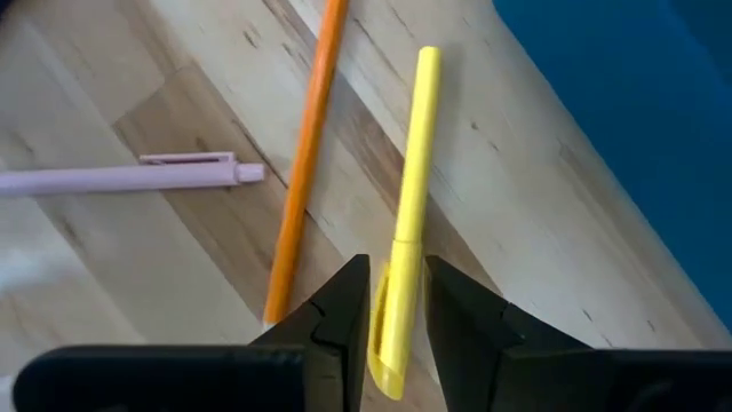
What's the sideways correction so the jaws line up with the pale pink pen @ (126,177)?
Just about 4.2 in left.
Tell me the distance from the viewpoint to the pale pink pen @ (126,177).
Somewhere near 5.7 in.
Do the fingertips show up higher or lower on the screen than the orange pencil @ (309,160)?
In the frame, the fingertips appear lower than the orange pencil @ (309,160).
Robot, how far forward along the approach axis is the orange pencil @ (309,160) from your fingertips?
Around 1.8 in to go.
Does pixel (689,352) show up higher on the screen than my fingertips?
No.
